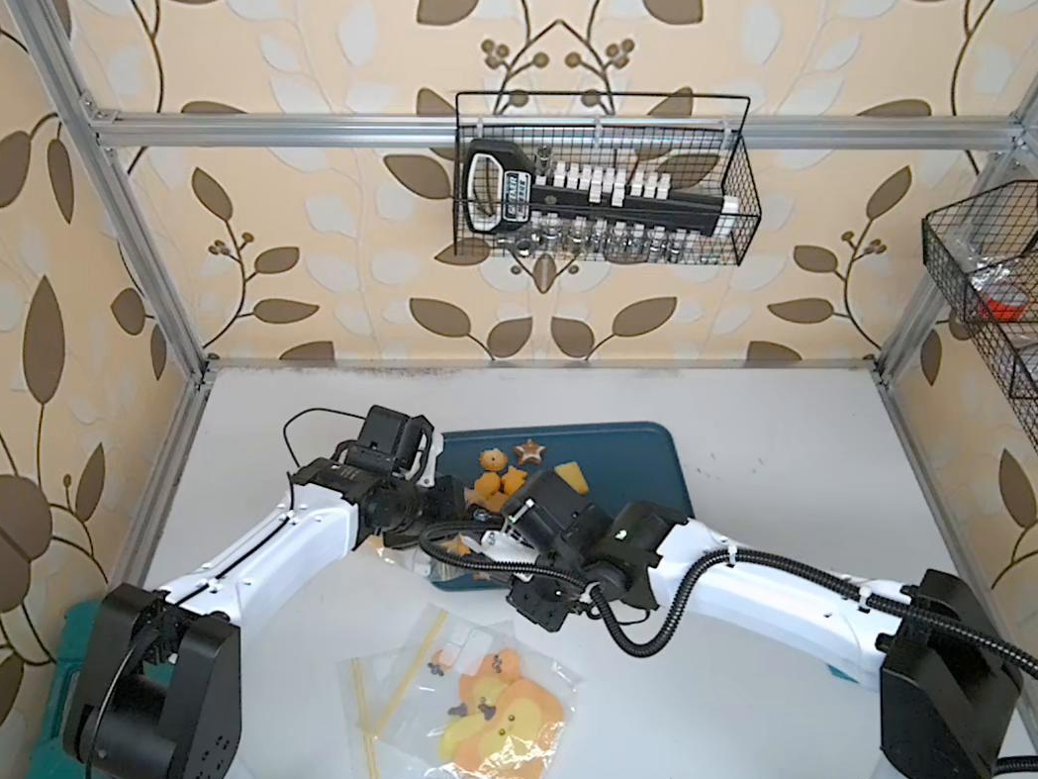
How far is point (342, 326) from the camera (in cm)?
121.3
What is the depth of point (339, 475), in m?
0.658
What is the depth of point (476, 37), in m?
0.865
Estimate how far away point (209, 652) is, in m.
0.449
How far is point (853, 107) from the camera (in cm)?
92.5
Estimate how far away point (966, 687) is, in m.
0.483
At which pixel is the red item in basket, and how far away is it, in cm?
(989, 308), 82.4 cm
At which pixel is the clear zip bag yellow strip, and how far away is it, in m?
(403, 694), 0.885 m
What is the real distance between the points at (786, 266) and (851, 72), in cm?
29.1
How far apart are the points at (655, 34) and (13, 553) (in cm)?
95.5
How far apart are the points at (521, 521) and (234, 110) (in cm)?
67.6
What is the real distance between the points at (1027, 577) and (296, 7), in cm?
115.7
